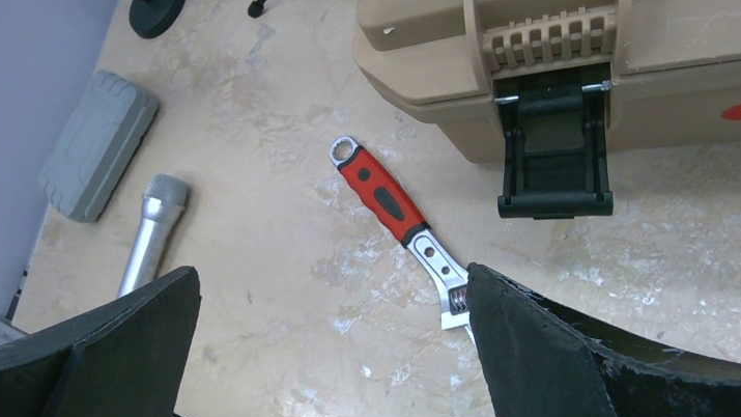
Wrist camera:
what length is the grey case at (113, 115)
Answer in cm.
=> 19.7 cm
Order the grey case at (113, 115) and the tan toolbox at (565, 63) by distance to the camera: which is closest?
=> the tan toolbox
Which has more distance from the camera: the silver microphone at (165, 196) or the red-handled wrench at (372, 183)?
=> the silver microphone
